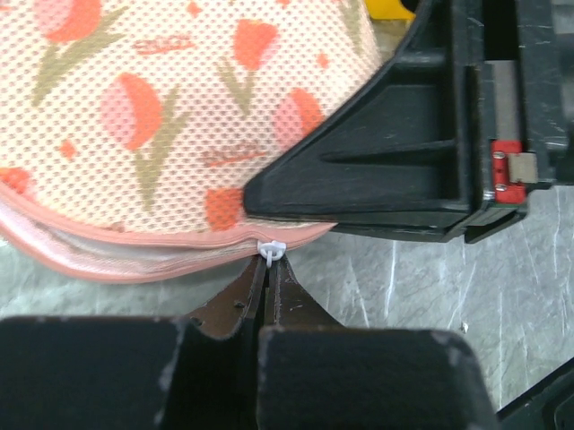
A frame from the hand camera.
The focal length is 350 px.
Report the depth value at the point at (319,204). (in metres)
Approx. 0.131 metres.
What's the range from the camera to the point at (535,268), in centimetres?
Approx. 33.1 centimetres.
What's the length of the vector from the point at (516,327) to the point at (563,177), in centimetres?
Approx. 23.2 centimetres.
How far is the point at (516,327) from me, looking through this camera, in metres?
Approx. 0.304 metres.
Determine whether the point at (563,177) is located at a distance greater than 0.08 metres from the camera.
Yes.
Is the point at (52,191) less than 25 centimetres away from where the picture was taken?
Yes.
